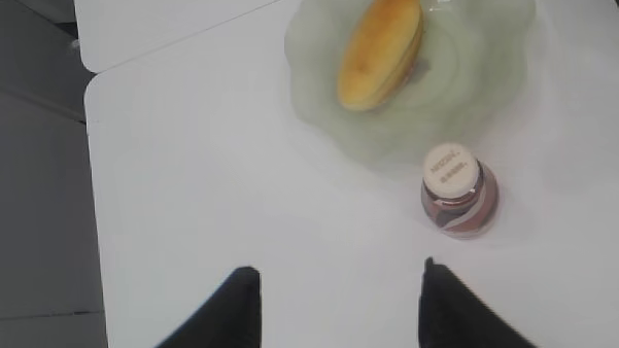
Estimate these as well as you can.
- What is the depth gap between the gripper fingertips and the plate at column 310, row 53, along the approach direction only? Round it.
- 39 centimetres
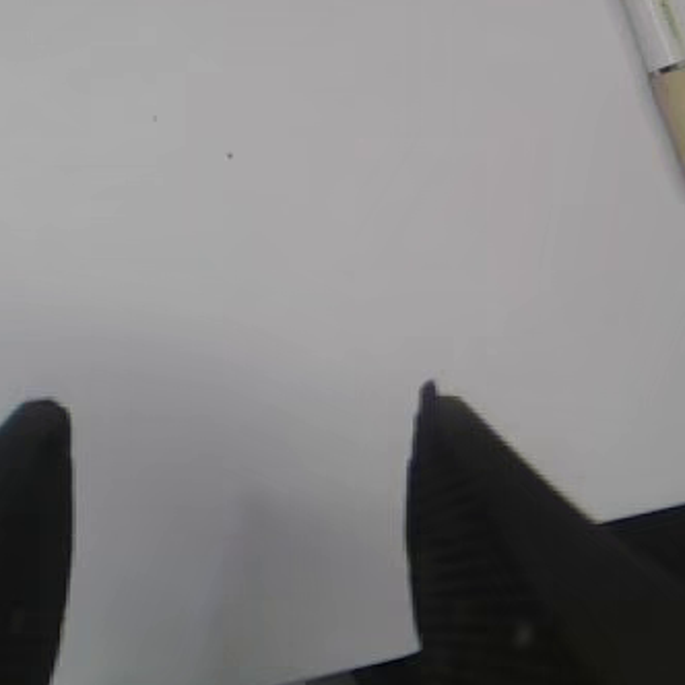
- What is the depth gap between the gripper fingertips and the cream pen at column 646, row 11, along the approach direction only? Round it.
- 22 centimetres
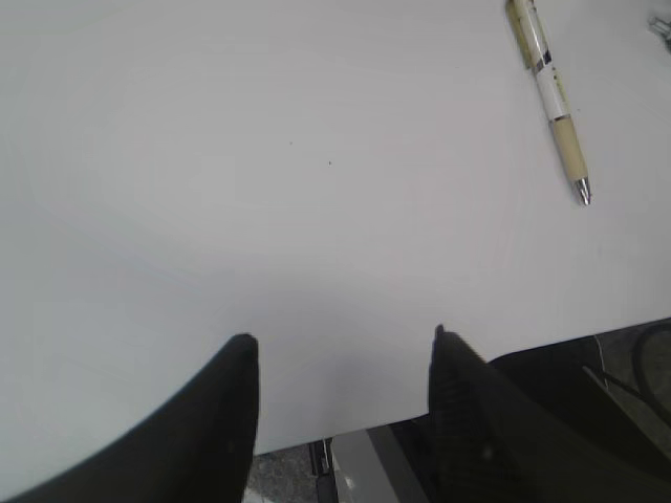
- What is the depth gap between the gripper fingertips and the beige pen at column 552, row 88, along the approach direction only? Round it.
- 22 centimetres
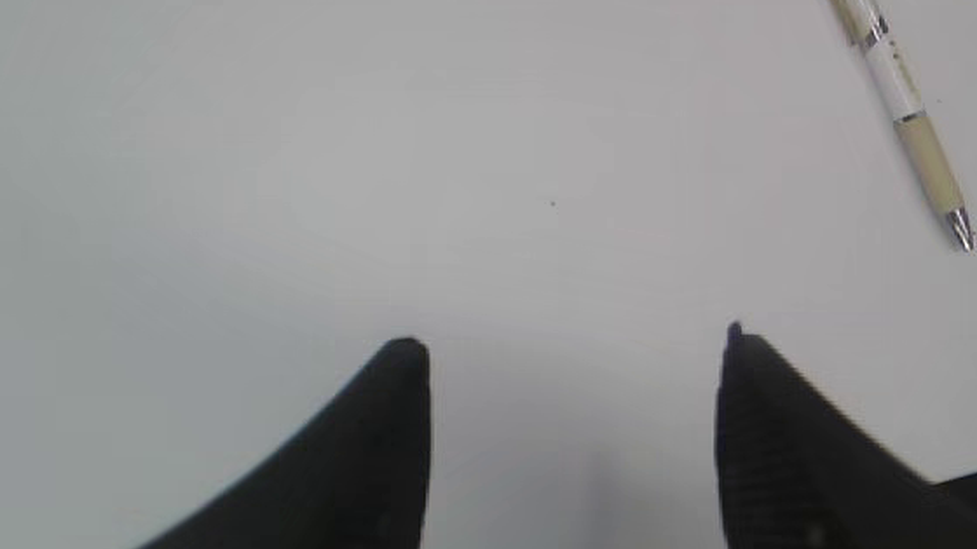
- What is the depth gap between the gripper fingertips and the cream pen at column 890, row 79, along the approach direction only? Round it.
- 22 centimetres
